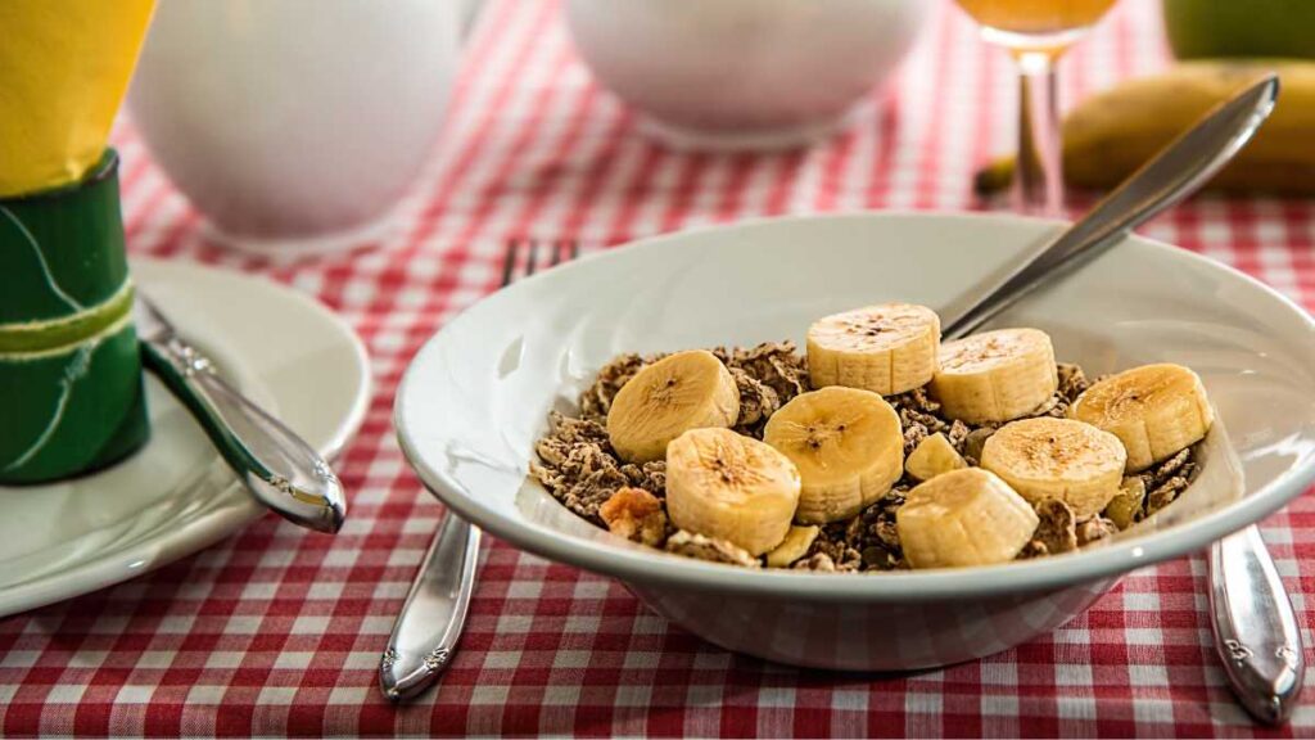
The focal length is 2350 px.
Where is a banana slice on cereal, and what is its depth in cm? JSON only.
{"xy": [1148, 411], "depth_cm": 57.0}
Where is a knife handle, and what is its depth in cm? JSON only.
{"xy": [252, 440], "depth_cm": 62.5}
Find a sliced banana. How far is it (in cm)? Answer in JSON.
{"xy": [839, 450], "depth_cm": 55.5}
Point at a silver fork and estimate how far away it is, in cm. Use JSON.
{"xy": [450, 556], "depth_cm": 60.8}
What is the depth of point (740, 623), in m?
0.537
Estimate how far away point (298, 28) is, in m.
0.793
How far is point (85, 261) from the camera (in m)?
0.644
